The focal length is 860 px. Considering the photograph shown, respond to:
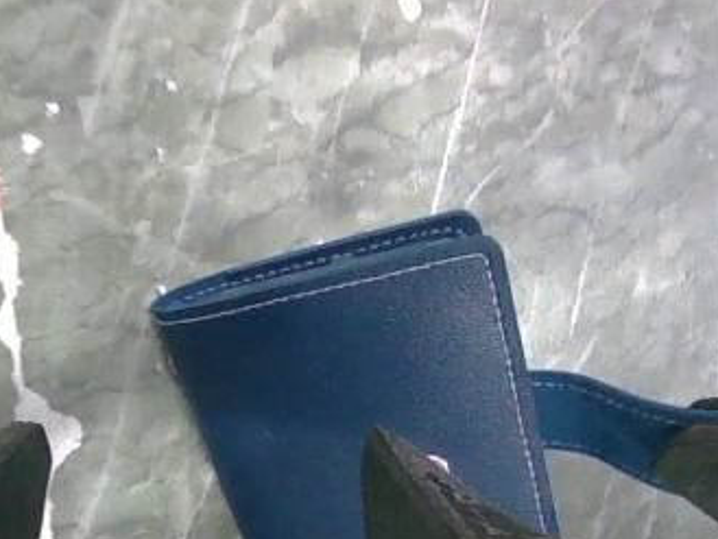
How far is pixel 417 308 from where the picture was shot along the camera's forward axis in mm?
178

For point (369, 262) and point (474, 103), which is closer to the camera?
point (369, 262)

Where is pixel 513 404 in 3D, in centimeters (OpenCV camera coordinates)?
(3.2, 2.9, 18.5)

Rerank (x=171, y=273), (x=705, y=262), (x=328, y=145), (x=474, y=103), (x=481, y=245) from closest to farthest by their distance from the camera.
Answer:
(x=481, y=245), (x=171, y=273), (x=328, y=145), (x=474, y=103), (x=705, y=262)

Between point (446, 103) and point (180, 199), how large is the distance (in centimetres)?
8.9

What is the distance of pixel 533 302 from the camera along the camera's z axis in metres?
0.285

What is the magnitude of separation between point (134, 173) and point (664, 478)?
12.7 cm

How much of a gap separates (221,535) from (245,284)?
0.229ft

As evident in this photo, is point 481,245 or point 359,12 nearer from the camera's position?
point 481,245

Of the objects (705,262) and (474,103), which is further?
(705,262)

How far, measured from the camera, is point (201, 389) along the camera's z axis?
19.2 centimetres

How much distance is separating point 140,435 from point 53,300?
0.040m

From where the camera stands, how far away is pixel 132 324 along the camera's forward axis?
192mm

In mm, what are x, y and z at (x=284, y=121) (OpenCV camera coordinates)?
(-19, -36, 214)

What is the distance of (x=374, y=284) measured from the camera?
0.577ft

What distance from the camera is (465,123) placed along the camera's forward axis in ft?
0.839

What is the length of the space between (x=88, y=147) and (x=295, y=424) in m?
0.076

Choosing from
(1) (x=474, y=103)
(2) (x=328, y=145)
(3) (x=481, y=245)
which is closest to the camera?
(3) (x=481, y=245)

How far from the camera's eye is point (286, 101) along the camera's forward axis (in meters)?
0.214

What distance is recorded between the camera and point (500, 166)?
10.52 inches

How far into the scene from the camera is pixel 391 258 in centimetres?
17.7

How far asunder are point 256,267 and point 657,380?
0.200m

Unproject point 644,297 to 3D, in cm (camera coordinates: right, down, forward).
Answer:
(10.2, 1.1, 32.6)
